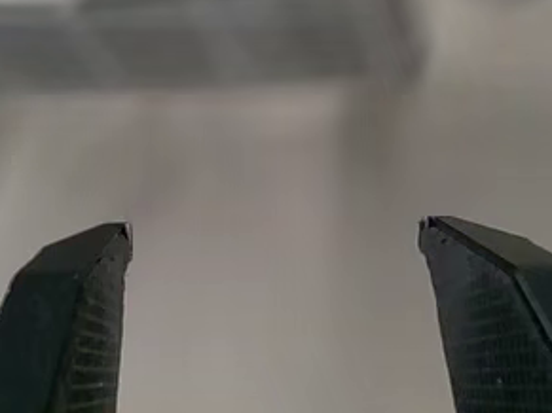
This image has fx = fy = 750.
Out of the surface at (135, 17) and the surface at (76, 260), the one further from the camera is the surface at (135, 17).
Looking through the camera, the surface at (48, 25) is about 223 mm away.
Measured point to point, the surface at (76, 260) and the surface at (135, 17) are 148 mm apart.
In camera coordinates, the surface at (522, 252) has a depth of 80 mm.
